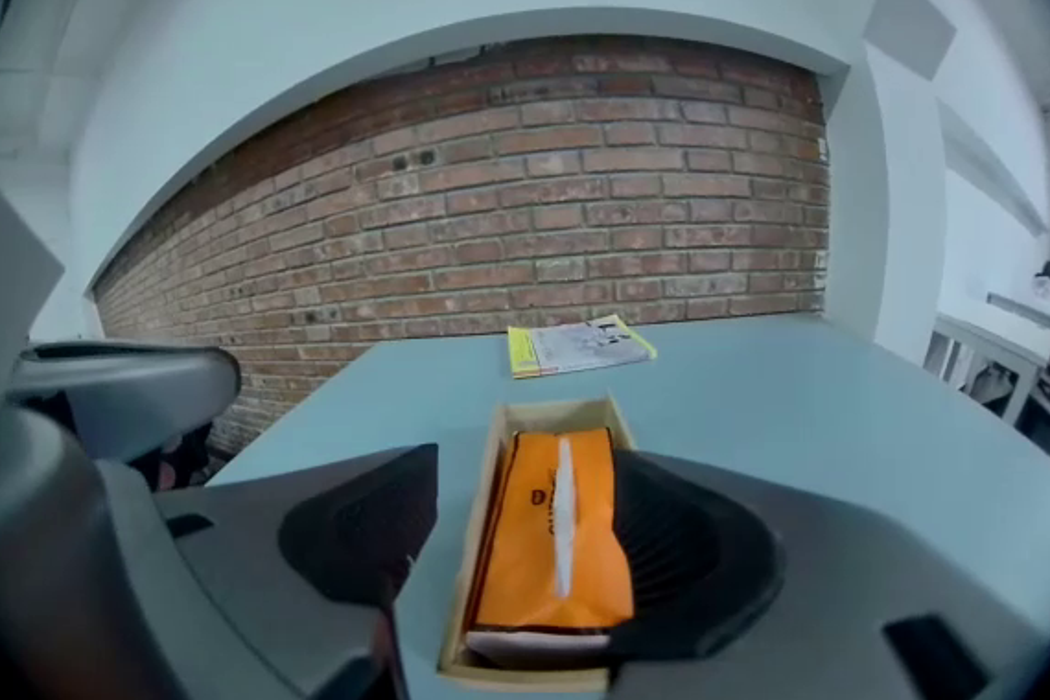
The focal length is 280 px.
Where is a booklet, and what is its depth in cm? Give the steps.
Position in the image: (605, 341)
Endpoints: (511, 354), (639, 337)
Size in pixels = √((639 - 511)² + (354 - 337)²) = 129 px
Real size ≈ 25.6 cm
Depth = focal length × real size / size in pixels = 280 × 25.6 / 129 = 55.6 cm
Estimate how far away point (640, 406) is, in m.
0.358
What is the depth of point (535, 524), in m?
0.140
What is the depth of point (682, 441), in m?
0.284
